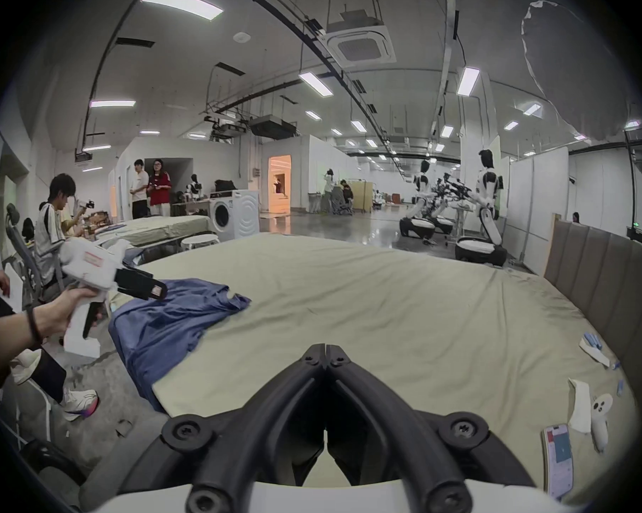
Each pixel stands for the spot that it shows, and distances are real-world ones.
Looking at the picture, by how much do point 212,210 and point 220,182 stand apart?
0.452 meters

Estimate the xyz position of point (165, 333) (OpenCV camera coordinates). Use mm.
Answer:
(-345, 167, 337)

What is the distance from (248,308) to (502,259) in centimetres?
278.8

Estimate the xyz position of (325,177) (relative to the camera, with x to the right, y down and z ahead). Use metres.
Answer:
(0.185, -3.042, 7.418)

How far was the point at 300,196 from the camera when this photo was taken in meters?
7.661

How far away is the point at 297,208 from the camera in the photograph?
25.796ft

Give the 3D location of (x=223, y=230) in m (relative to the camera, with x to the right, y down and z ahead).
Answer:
(-1.497, -0.403, 2.876)

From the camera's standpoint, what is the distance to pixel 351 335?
0.398 m

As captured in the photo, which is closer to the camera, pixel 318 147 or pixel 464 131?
pixel 464 131

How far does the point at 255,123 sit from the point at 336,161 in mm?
3626

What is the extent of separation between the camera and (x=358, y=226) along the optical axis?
5.166m

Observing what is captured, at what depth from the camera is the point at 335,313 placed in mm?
477

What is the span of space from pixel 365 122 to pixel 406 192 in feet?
10.701

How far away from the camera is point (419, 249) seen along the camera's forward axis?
3019mm

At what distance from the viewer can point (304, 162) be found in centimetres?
712.2

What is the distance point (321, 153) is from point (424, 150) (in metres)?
4.405

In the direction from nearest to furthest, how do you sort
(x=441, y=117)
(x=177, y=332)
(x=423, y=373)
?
1. (x=423, y=373)
2. (x=177, y=332)
3. (x=441, y=117)

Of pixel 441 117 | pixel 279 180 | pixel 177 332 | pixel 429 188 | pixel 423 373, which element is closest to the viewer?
pixel 423 373

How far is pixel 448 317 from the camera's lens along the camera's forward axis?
0.445 meters

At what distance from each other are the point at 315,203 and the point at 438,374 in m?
7.798

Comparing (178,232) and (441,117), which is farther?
(441,117)

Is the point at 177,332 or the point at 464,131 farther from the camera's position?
the point at 464,131

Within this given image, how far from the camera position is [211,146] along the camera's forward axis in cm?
625.4
